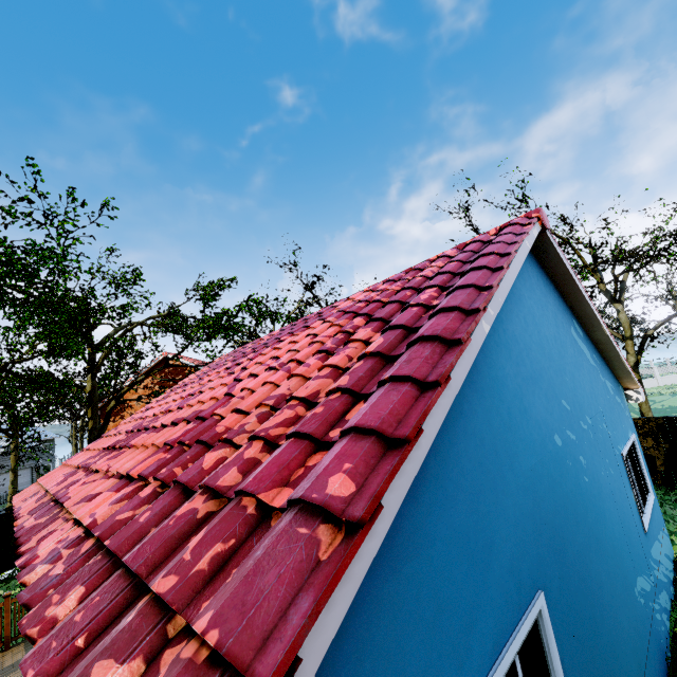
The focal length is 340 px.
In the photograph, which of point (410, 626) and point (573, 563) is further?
point (573, 563)

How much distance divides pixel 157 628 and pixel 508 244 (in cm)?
443

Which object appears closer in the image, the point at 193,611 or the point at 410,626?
the point at 193,611

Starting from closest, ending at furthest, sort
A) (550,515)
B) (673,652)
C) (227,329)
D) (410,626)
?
(410,626) < (550,515) < (673,652) < (227,329)

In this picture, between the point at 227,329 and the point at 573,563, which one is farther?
the point at 227,329

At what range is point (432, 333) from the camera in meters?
2.50

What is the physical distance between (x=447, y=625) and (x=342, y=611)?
4.13ft

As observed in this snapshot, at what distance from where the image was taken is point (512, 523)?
287cm

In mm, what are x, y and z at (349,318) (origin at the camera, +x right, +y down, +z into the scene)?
(168, -297, 5133)

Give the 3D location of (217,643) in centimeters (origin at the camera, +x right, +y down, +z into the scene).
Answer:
(-39, 99, 109)

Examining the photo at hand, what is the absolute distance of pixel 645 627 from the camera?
4762 millimetres

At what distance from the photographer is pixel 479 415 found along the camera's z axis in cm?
293

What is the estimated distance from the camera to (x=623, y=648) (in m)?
3.95

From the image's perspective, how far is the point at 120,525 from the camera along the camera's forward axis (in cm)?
268

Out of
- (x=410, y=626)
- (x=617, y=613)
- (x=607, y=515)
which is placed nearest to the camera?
(x=410, y=626)

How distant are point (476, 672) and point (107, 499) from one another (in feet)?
11.7

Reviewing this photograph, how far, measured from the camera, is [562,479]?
3.93 meters

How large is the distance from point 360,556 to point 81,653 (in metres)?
1.44

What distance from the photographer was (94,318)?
15117mm

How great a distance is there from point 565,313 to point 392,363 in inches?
195

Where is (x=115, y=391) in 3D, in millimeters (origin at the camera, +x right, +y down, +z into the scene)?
(-11491, 2757, 17469)

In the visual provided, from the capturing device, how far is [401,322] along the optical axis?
3230mm

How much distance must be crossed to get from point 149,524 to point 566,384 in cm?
541
